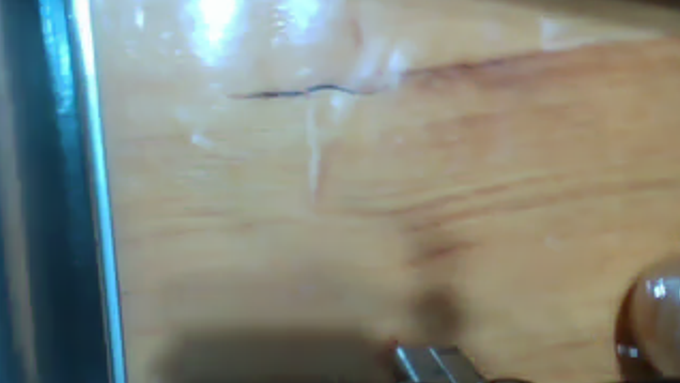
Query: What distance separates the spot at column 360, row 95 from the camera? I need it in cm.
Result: ~50.1 centimeters
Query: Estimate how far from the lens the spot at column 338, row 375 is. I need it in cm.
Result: ~51.0 centimeters
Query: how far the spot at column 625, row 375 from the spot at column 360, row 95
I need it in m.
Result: ~0.205 meters
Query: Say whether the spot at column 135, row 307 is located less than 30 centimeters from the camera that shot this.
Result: no
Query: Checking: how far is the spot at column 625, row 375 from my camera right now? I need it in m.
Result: ~0.531 meters
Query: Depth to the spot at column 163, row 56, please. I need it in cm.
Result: ~48.6 centimeters
